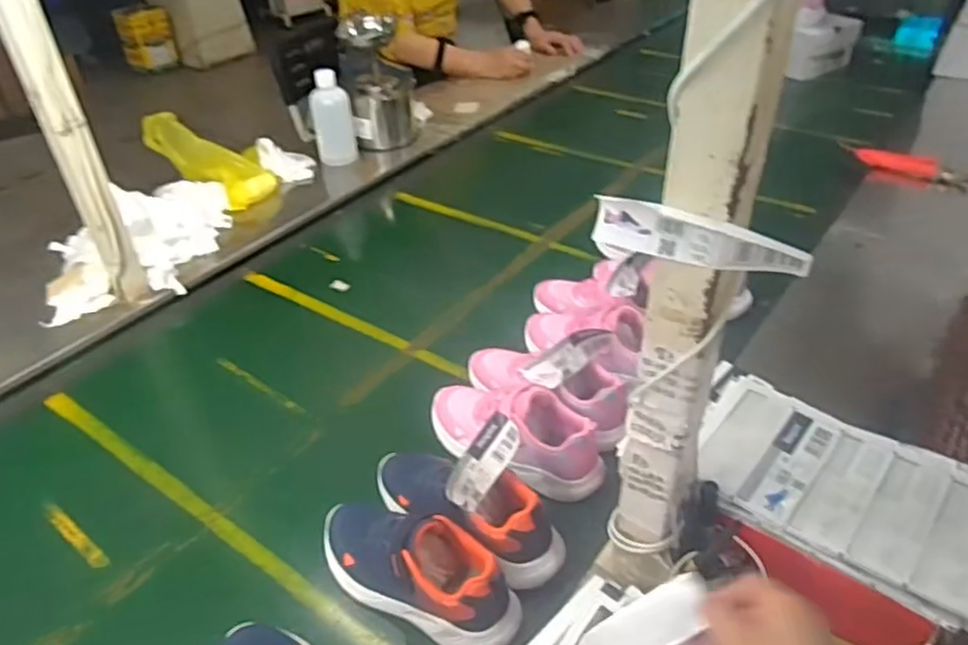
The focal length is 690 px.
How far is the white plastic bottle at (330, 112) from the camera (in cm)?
137.0
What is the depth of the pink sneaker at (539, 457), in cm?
77.2
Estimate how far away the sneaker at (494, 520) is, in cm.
68.5
